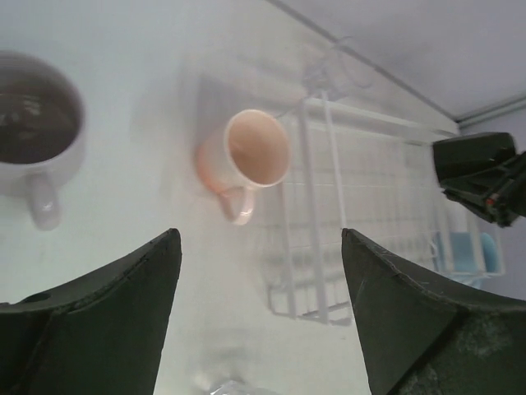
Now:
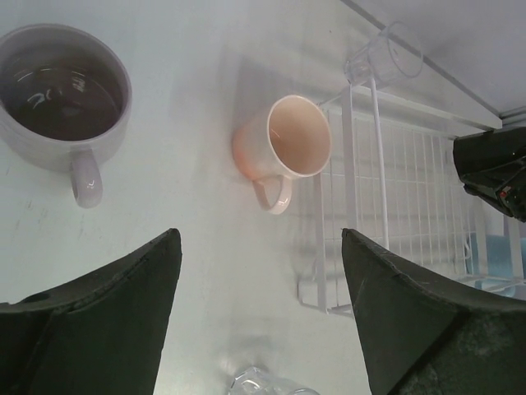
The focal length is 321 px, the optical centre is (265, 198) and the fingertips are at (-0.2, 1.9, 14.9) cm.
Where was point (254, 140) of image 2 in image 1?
[216, 154]
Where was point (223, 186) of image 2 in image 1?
[188, 201]
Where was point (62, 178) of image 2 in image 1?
[17, 203]
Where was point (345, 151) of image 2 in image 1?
[304, 161]
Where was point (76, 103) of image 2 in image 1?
[30, 126]
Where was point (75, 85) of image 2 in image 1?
[29, 110]
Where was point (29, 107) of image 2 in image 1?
out of view
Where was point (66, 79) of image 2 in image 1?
[20, 104]
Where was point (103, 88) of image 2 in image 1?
[58, 110]
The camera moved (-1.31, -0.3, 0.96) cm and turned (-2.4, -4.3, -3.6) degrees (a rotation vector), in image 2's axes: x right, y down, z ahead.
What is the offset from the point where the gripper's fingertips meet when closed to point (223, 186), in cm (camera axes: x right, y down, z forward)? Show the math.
In image 1: (188, 201)
Lens distortion: small, but the point shifts too little to triangulate reliably
Depth by eye ≈ 37.8 cm
Right of the camera = (x - centre x) * depth / focal length = (223 - 265) * 37.8 / 321 = -4.9 cm
Down from the camera = (y - centre y) * depth / focal length = (186 - 198) * 37.8 / 321 = -1.4 cm
From the fingertips = (right, down, depth) - fingertips = (-4.9, -1.4, 37.8) - (-0.2, 1.9, 14.9) = (-4.7, -3.3, 22.9) cm
If I closed now, would that point be between the fingertips? no
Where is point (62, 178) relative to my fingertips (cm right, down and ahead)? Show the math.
In image 1: (17, 203)
Lens distortion: small
Corrected for the turn = (17, 203) rotated by (2.4, 4.3, 3.6) degrees = (54, 176)
Disparity in x = 54 - 62 = -8 px, too small to triangulate
Depth by eye ≈ 29.3 cm
Right of the camera ≈ -18.8 cm
Down from the camera ≈ -1.8 cm
From the fingertips = (right, down, depth) - fingertips = (-18.8, -1.8, 29.3) - (-0.2, 1.9, 14.9) = (-18.6, -3.7, 14.4) cm
If I closed now, would that point be between the fingertips? no
